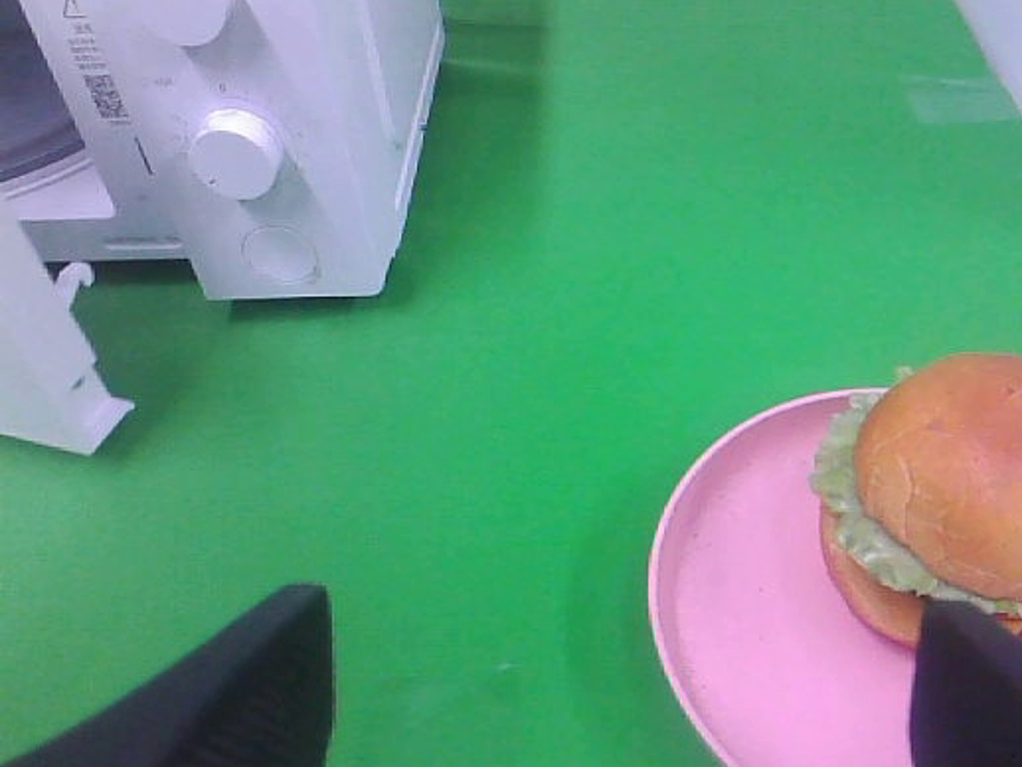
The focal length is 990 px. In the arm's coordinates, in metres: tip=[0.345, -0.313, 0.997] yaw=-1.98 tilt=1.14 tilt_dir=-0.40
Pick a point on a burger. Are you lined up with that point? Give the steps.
Burger: pixel (991, 483)
Going straight down, the gripper lands: below the picture
Offset right in the picture ≈ 0.121 m
Offset up in the picture ≈ 0.144 m
Picture right, in the arm's axes = (cos(yaw), sin(yaw)) = (cos(-1.98), sin(-1.98)) = (-0.398, -0.917)
Picture up, in the arm's axes = (-sin(yaw), cos(yaw)) = (0.917, -0.398)
Move = offset right * picture right + offset up * picture up = 0.121 * (-0.398, -0.917) + 0.144 * (0.917, -0.398) = (0.084, -0.168) m
Target = tip + move = (0.345, -0.313) + (0.084, -0.168) = (0.429, -0.481) m
Length of the move = sqrt(0.084^2 + (-0.168)^2) = 0.188 m
Lined up (within 0.02 m)? 0.188 >= 0.02, so no
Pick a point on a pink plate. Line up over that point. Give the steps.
Pink plate: pixel (793, 690)
Going straight down, the gripper lands: below the picture
Offset right in the picture ≈ 0.065 m
Offset up in the picture ≈ 0.117 m
Picture right, in the arm's axes = (cos(yaw), sin(yaw)) = (cos(-1.98), sin(-1.98)) = (-0.398, -0.917)
Picture up, in the arm's axes = (-sin(yaw), cos(yaw)) = (0.917, -0.398)
Move = offset right * picture right + offset up * picture up = 0.065 * (-0.398, -0.917) + 0.117 * (0.917, -0.398) = (0.081, -0.106) m
Target = tip + move = (0.345, -0.313) + (0.081, -0.106) = (0.426, -0.419) m
Length of the move = sqrt(0.081^2 + (-0.106)^2) = 0.133 m
Lined up before moving (within 0.02 m)? 0.133 >= 0.02, so no
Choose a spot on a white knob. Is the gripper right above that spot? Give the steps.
White knob: pixel (234, 153)
Going straight down, the gripper lands: below the picture
Offset right in the picture ≈ -0.166 m
Offset up in the picture ≈ 0.316 m
Picture right, in the arm's axes = (cos(yaw), sin(yaw)) = (cos(-1.98), sin(-1.98)) = (-0.398, -0.917)
Picture up, in the arm's axes = (-sin(yaw), cos(yaw)) = (0.917, -0.398)
Move = offset right * picture right + offset up * picture up = -0.166 * (-0.398, -0.917) + 0.316 * (0.917, -0.398) = (0.356, 0.026) m
Target = tip + move = (0.345, -0.313) + (0.356, 0.026) = (0.701, -0.287) m
Length of the move = sqrt(0.356^2 + 0.026^2) = 0.357 m
Lined up (within 0.02 m)? 0.357 >= 0.02, so no
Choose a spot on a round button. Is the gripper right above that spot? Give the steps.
Round button: pixel (279, 252)
Going straight down, the gripper lands: below the picture
Offset right in the picture ≈ -0.166 m
Offset up in the picture ≈ 0.331 m
Picture right, in the arm's axes = (cos(yaw), sin(yaw)) = (cos(-1.98), sin(-1.98)) = (-0.398, -0.917)
Picture up, in the arm's axes = (-sin(yaw), cos(yaw)) = (0.917, -0.398)
Move = offset right * picture right + offset up * picture up = -0.166 * (-0.398, -0.917) + 0.331 * (0.917, -0.398) = (0.370, 0.020) m
Target = tip + move = (0.345, -0.313) + (0.370, 0.020) = (0.715, -0.293) m
Length of the move = sqrt(0.370^2 + 0.020^2) = 0.371 m
Lined up (within 0.02 m)? 0.371 >= 0.02, so no
